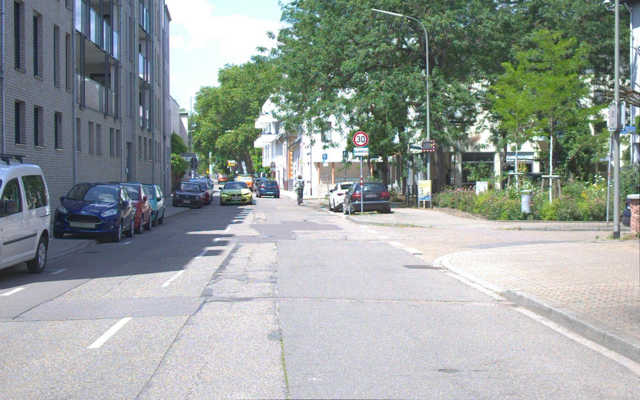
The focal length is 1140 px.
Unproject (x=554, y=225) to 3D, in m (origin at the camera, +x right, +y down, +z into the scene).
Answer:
(7.31, 0.91, 35.28)

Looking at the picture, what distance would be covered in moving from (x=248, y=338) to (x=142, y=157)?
49832mm

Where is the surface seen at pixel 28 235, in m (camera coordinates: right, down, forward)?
(-4.47, 0.61, 17.63)

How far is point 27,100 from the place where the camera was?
107 feet

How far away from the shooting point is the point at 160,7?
68.8 meters

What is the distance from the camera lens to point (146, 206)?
3383 centimetres

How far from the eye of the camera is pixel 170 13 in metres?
76.1

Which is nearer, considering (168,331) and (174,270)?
(168,331)

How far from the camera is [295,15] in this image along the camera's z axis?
60176mm

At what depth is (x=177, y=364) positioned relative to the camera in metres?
9.36

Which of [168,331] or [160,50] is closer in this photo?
[168,331]

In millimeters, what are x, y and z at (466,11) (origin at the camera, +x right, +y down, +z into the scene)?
(6717, -8297, 51580)

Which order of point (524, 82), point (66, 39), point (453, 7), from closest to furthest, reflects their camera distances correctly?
point (66, 39) → point (524, 82) → point (453, 7)

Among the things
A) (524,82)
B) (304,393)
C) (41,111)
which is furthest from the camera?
(524,82)

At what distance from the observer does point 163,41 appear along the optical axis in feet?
227

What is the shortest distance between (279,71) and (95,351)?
5479 centimetres

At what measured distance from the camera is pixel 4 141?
30.1 metres

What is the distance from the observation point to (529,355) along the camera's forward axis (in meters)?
10.1

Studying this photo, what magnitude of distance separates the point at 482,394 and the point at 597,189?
118 feet

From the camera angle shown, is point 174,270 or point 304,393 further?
point 174,270

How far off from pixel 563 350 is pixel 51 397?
188 inches

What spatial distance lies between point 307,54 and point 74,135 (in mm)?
18826

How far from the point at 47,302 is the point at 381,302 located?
13.9 feet
